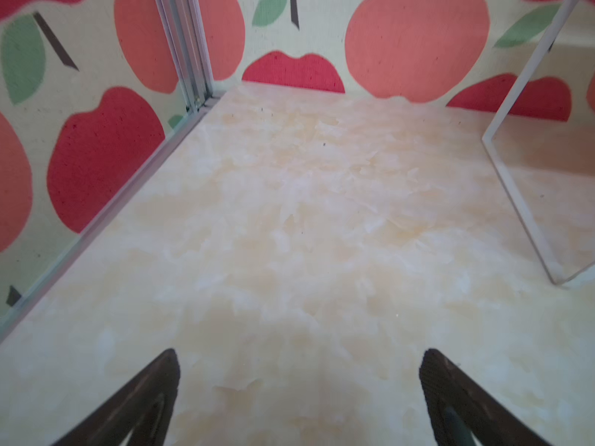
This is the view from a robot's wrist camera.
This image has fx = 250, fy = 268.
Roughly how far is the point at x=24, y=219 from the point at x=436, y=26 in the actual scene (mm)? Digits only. 503
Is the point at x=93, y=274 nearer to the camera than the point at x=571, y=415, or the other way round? point at x=571, y=415
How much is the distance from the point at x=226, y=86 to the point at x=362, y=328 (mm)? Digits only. 427
